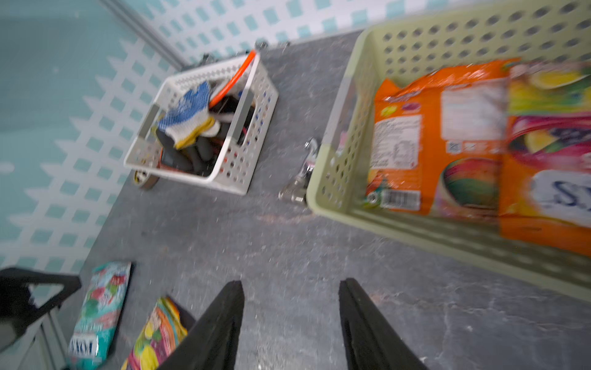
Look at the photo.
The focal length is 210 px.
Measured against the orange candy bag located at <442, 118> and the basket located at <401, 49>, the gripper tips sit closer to the orange candy bag.
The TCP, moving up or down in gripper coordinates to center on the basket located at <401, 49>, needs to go 4.2 inches up.
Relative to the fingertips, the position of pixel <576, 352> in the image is lower.
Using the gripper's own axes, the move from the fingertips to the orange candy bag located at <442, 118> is 6.3 inches right, 1.7 inches up and 6.4 inches forward.
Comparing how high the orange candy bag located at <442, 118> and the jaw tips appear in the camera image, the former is higher.
